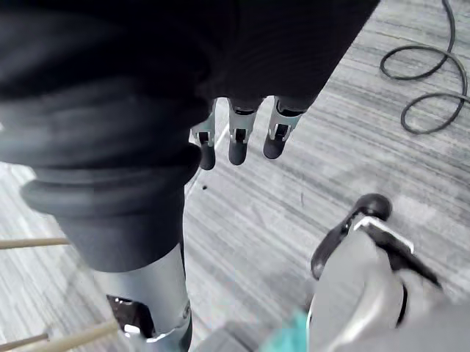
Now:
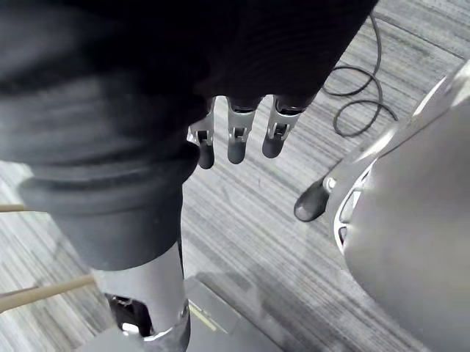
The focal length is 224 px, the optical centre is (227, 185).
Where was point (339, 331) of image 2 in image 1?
out of view
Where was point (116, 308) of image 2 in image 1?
on the gripper
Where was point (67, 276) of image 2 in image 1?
[77, 321]
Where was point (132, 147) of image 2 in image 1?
on the gripper
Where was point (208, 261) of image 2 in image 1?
[240, 305]
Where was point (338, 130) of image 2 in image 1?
[409, 121]
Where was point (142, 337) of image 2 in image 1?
on the gripper
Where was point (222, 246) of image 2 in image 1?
[257, 284]
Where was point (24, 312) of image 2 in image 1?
out of view
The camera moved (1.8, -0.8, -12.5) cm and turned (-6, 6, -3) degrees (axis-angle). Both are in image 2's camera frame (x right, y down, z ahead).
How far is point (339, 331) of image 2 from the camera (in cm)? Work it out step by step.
Match in image 1: out of view, so can't triangulate
Depth ≈ 51.5 cm
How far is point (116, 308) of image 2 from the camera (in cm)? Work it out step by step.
Match in image 1: it moves with the camera, so can't triangulate
Depth ≈ 6.8 cm
